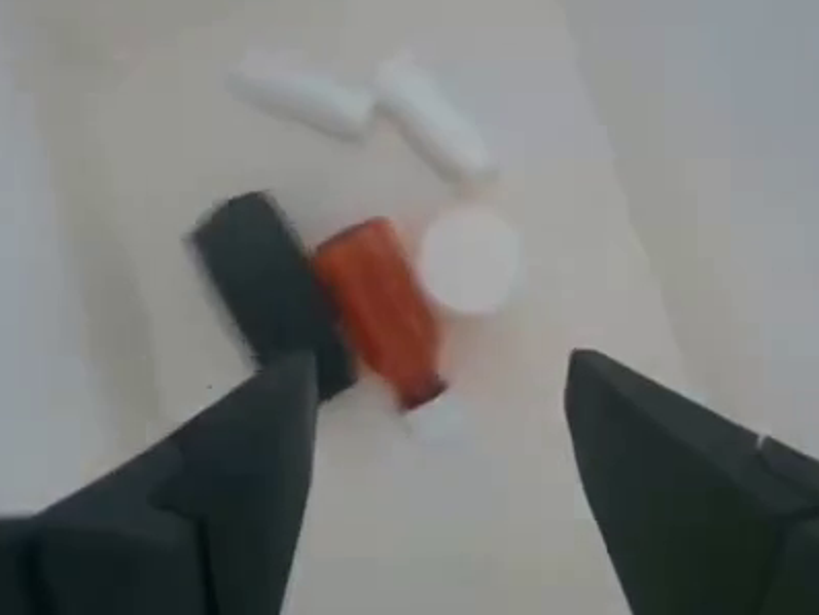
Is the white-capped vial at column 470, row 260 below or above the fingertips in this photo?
above
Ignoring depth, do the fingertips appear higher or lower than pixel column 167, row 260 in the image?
lower
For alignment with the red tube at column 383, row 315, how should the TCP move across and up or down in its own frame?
7 millimetres to the left, 66 millimetres down
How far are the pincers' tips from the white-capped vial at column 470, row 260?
around 168 millimetres
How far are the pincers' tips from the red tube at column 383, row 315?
around 181 millimetres
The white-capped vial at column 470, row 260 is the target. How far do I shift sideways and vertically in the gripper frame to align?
28 millimetres to the right, 38 millimetres down
